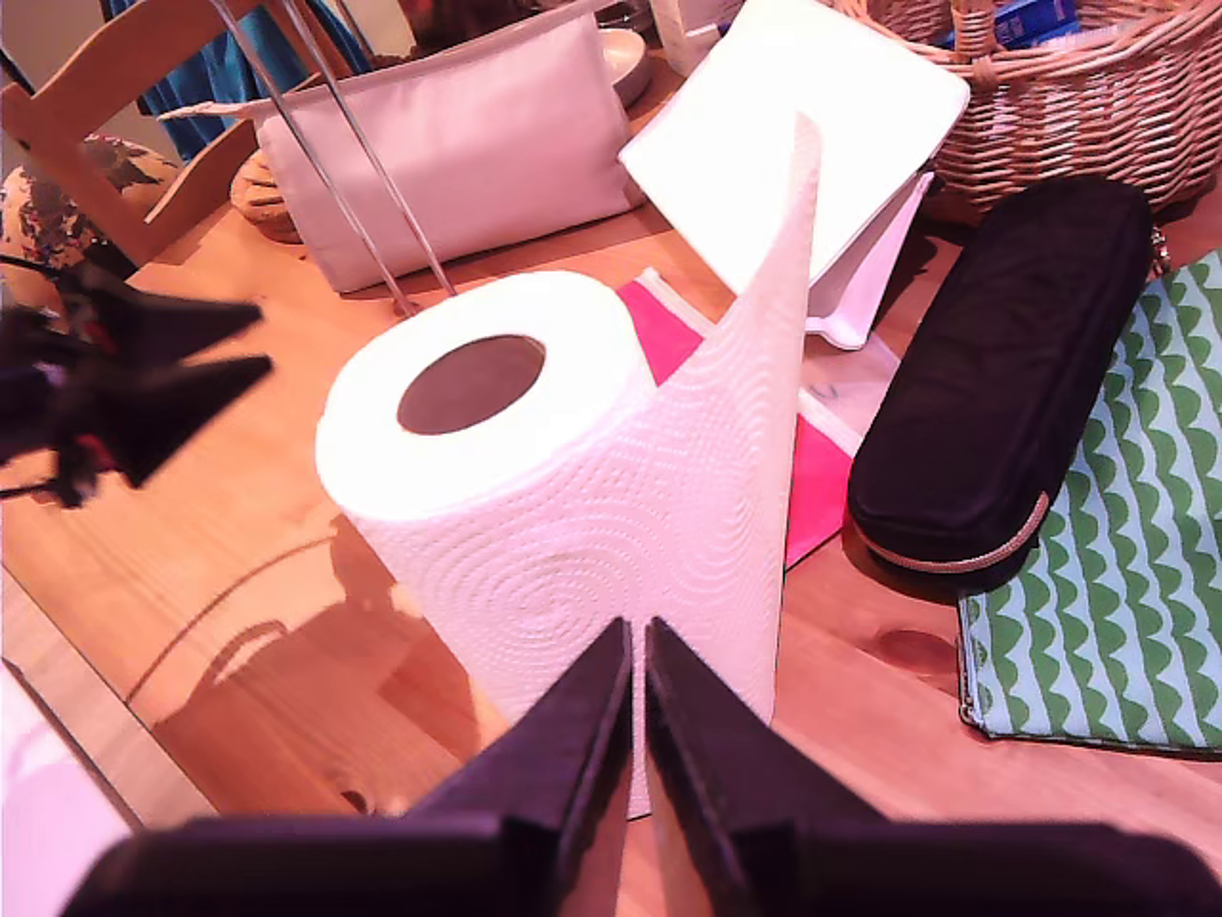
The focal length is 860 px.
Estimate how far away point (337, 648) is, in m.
0.47
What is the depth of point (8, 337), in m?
0.40
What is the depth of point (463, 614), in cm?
24.9
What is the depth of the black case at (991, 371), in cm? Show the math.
True size ~ 9.0 cm
Opposite edges: (915, 335), (1088, 417)
Apparent size = sqrt((1088 - 915)**2 + (417 - 335)**2) = 191 px
Distance from the camera = focal length * true size / apparent size = 860 * 9.0 / 191 = 40.5 cm
